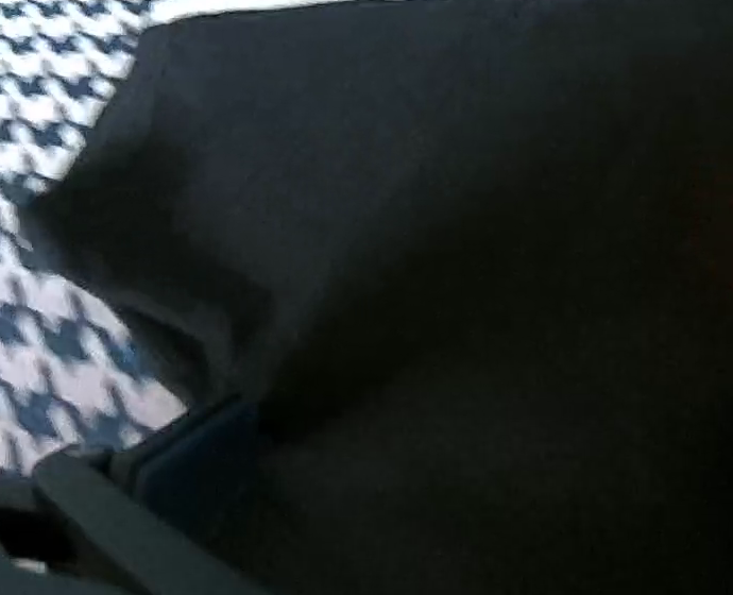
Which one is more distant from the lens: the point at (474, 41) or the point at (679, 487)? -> The point at (474, 41) is more distant.
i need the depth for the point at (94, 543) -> I'd say 0.081 metres.
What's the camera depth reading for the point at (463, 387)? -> It's about 0.158 metres away.
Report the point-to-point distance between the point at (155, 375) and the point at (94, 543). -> Around 0.105 metres, point to point.
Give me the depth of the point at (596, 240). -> I'd say 0.168 metres.
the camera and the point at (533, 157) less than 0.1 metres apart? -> Nope.
